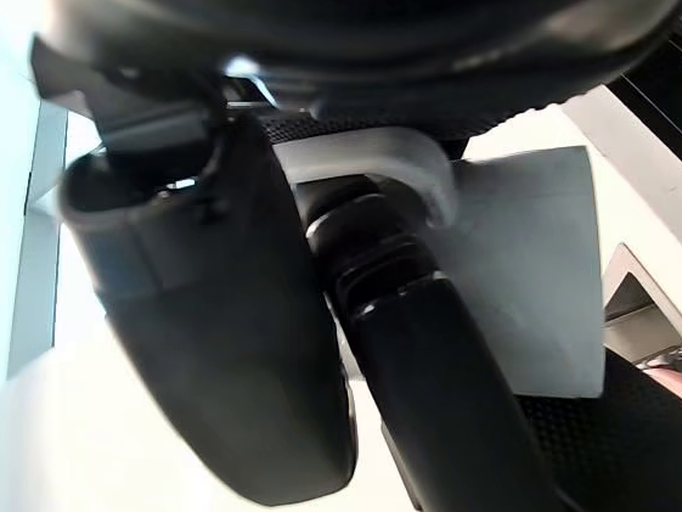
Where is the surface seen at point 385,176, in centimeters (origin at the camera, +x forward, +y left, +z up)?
(7.3, -0.9, 1.6)

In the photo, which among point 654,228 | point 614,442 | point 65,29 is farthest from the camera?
point 654,228

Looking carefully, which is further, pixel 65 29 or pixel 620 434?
pixel 620 434

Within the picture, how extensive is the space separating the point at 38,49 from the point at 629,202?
1.267 ft

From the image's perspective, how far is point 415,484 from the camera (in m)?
0.064

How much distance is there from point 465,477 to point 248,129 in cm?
6.5

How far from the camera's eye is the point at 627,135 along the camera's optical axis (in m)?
0.290

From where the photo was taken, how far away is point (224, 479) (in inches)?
2.68

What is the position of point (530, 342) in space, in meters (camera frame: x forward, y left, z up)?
(0.077, -0.041, -0.019)

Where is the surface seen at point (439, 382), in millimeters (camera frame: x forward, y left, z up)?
(61, -17, -21)

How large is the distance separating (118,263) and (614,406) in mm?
94

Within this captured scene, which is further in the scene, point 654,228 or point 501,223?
point 654,228

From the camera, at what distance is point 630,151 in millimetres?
288

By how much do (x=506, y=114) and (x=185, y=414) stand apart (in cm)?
7.2

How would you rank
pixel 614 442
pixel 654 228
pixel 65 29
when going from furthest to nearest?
1. pixel 654 228
2. pixel 614 442
3. pixel 65 29

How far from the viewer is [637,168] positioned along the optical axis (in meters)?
0.282

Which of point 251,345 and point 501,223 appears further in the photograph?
point 501,223

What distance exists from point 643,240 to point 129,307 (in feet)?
1.298

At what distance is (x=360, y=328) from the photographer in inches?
2.60

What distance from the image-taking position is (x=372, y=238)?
0.225 ft

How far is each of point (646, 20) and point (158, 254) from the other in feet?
0.236

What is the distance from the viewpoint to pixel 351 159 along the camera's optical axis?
7.0 centimetres

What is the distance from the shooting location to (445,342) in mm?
62
